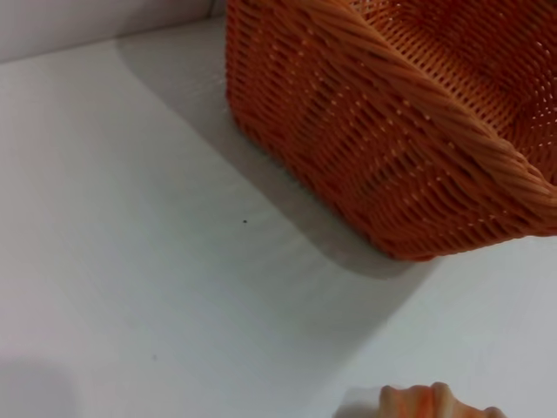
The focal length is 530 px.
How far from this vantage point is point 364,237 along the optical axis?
0.856ft

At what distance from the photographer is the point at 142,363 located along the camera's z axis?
0.186m

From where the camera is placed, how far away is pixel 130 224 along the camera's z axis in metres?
0.218

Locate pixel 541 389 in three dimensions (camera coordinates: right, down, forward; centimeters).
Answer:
(12.7, 8.4, 25.3)

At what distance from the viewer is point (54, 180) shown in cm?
21.6

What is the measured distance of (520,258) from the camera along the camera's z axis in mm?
309

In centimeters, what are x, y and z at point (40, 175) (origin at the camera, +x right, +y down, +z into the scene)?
(-9.3, -1.4, 21.5)

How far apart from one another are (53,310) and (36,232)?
0.033 meters

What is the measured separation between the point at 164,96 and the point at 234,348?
0.452ft

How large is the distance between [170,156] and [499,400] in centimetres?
18.5

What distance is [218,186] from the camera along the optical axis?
0.820 ft

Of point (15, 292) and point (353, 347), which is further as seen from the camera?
point (353, 347)

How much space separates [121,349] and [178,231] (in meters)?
0.058

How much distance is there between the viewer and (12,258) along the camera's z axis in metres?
0.190

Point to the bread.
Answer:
(435,402)

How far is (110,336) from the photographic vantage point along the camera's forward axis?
187 millimetres

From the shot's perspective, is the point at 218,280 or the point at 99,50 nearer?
the point at 218,280

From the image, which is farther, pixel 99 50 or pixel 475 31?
pixel 475 31
